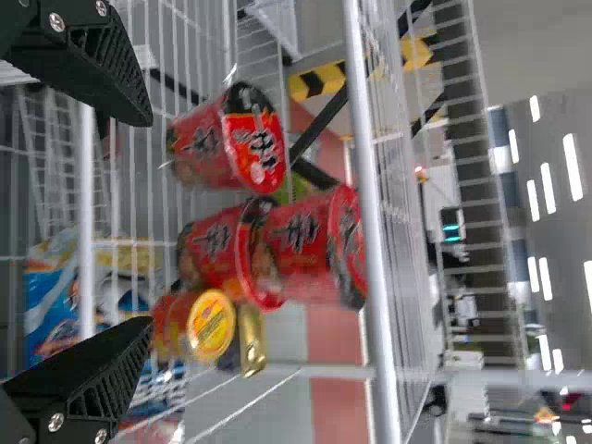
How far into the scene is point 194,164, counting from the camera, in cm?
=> 42.5 cm
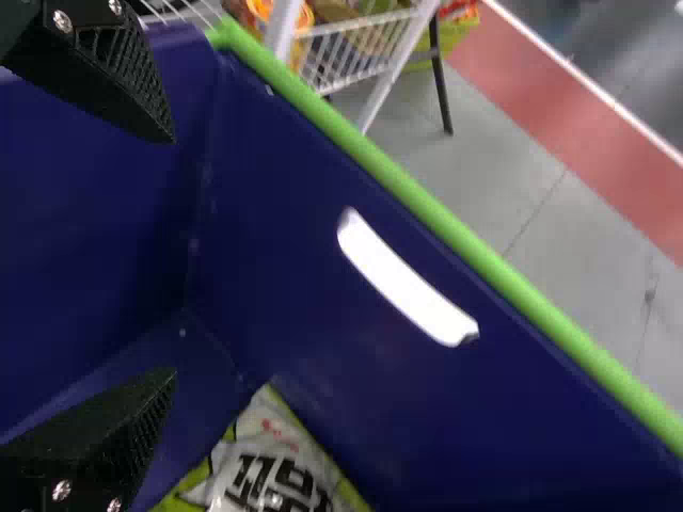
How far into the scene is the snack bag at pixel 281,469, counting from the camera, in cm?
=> 37.3 cm
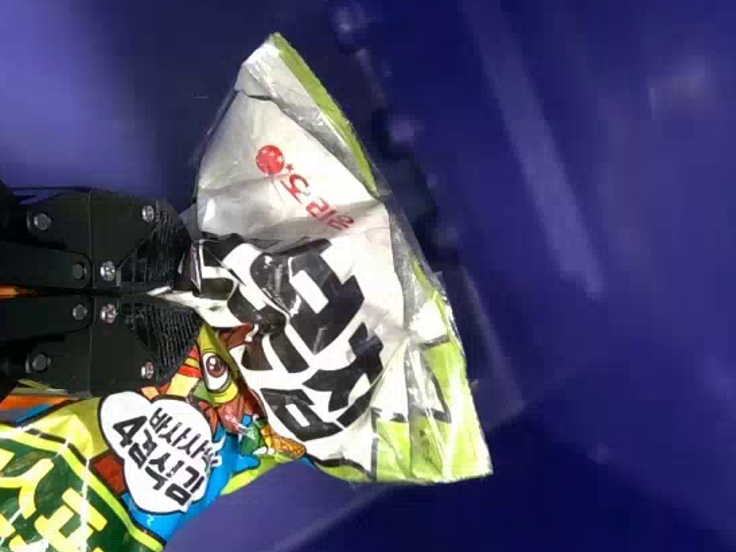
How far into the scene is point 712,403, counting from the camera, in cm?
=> 14.9 cm
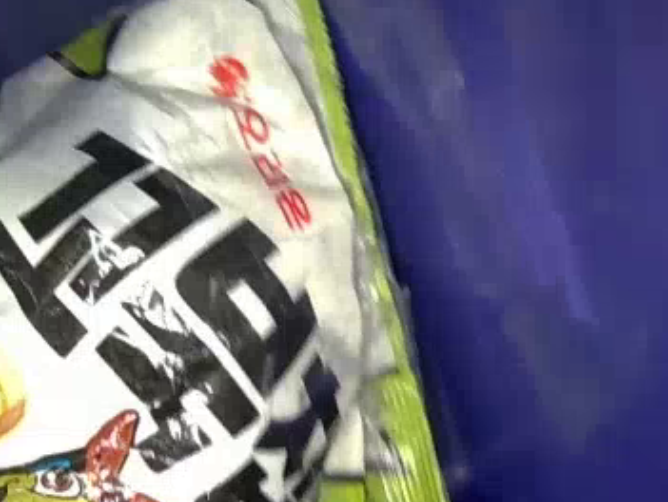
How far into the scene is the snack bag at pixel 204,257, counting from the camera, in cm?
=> 17.4 cm
